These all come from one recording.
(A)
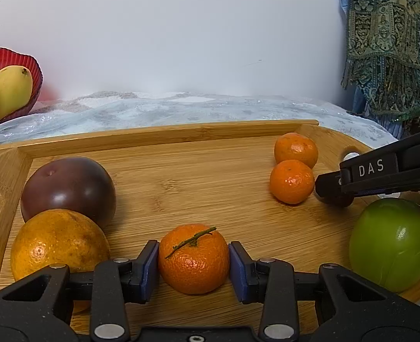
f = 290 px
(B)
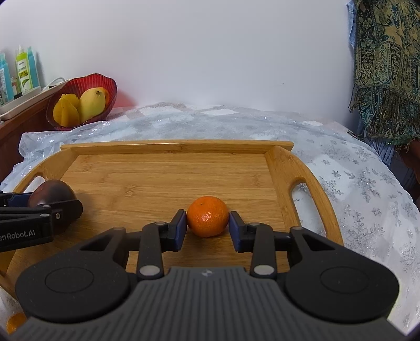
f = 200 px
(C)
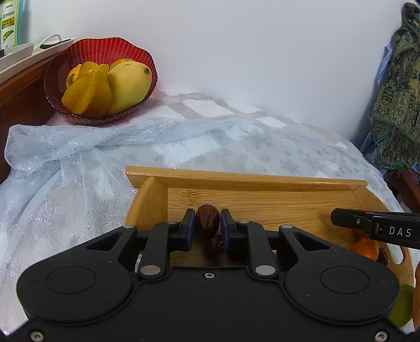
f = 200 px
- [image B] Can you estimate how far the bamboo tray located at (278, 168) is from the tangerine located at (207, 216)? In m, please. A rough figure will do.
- about 0.13 m
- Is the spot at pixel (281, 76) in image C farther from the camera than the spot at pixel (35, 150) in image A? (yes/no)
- yes
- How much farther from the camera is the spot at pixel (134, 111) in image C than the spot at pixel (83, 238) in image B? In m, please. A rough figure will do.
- 0.16 m
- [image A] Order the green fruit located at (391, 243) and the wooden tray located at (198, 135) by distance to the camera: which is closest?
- the green fruit
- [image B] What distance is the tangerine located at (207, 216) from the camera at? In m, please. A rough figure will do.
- about 0.14 m
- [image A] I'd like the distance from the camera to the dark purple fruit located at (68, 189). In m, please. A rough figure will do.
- about 0.16 m
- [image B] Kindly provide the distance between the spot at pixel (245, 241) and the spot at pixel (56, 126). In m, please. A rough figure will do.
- about 0.52 m
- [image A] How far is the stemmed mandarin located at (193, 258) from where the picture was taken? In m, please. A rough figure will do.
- about 0.14 m
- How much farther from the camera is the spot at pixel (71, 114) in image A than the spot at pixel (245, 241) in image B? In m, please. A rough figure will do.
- 0.28 m
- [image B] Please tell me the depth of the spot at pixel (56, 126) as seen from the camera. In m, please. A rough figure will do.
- about 0.38 m
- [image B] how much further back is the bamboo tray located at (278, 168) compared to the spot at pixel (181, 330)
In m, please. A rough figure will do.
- about 0.20 m
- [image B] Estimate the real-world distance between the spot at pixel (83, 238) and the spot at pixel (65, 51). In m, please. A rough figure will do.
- about 0.70 m
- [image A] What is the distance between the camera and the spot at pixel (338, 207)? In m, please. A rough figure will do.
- about 0.23 m
